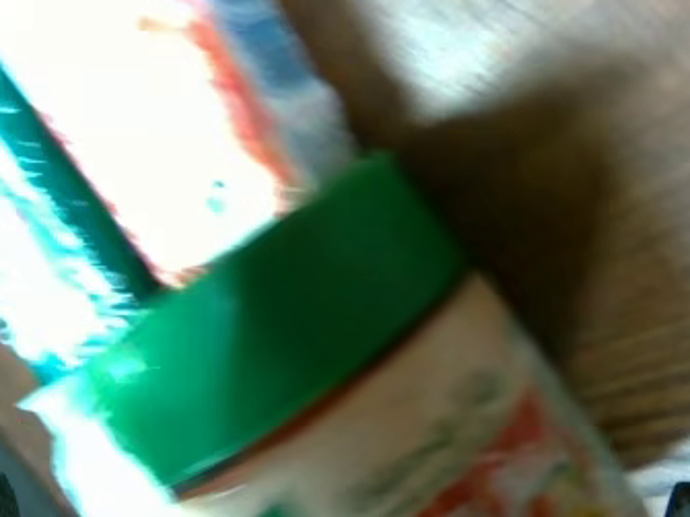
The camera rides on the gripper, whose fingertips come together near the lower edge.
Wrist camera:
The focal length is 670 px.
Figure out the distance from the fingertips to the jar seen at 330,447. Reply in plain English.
Straight-line range from the fingertips to the jar seen at 330,447: 1.0 cm.

